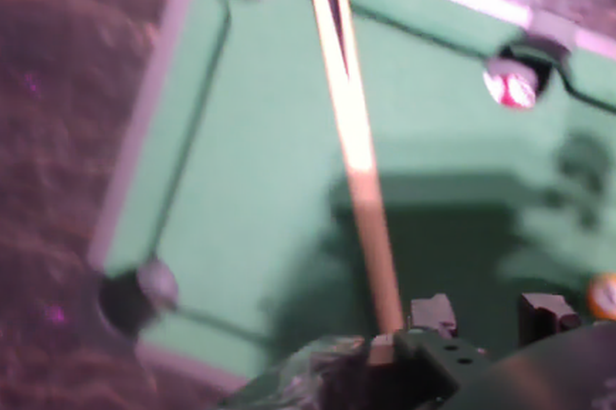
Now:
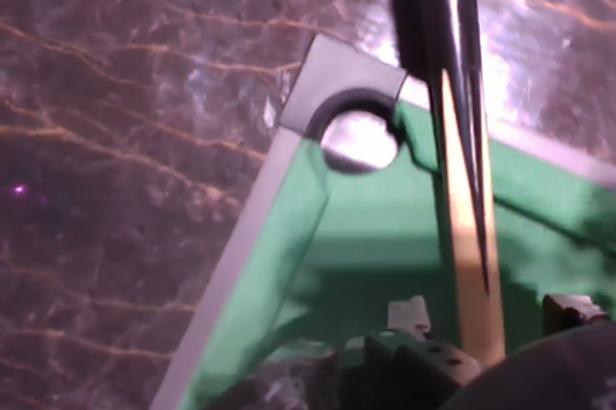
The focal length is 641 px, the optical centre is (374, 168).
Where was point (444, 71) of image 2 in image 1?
out of view
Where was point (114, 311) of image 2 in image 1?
[85, 133]
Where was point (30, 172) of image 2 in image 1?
[3, 23]
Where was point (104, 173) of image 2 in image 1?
[62, 21]
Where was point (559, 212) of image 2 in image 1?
[406, 14]
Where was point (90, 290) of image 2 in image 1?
[64, 117]
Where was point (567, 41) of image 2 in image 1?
out of view
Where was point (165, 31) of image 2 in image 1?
out of view
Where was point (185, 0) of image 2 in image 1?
out of view
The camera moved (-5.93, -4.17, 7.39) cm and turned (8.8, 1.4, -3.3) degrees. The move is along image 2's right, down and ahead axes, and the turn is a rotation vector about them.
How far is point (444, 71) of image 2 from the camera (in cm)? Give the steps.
Same point in image 1: out of view, so can't triangulate
Depth ≈ 22.7 cm
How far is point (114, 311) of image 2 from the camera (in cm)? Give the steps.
Same point in image 1: (85, 133)
Lens distortion: small
Corrected for the turn = (85, 133) rotated by (-8.8, -1.4, 3.3) degrees = (65, 214)
Shift in y = 214 - 311 = -97 px
Pixels from centre = 214 - 168 = 46 px
Depth = (focal length × move down - pixels from centre × move ahead) / shift = (641 × (-4.17) - 46 × 7.39) / (-97) = (-2672.97 - 339.94) / (-97) = -3012.91 / (-97) = 31.1 cm
